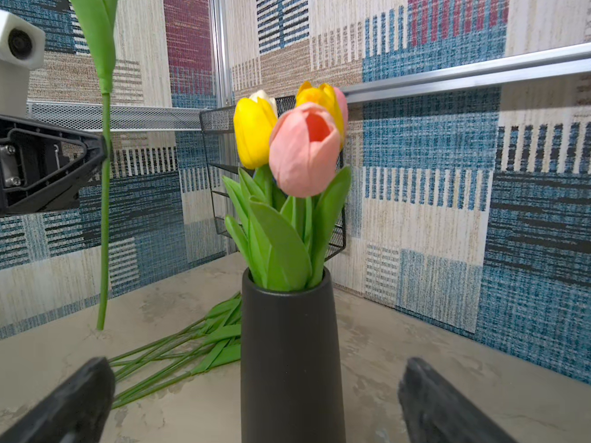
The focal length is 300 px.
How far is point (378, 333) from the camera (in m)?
0.508
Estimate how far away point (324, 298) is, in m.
0.218
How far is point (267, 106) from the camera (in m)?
0.203
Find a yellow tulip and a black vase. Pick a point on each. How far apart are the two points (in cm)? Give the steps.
Yellow tulip: at (256, 118), depth ≈ 19.5 cm
Black vase: at (292, 404), depth ≈ 21.7 cm
Offset in the image plane ≈ 18.9 cm
Depth offset = 21.7 − 19.5 = 2.2 cm
Distance = √(offset in the image plane² + depth offset²) = √(18.9² + 2.2²) = 19.0 cm
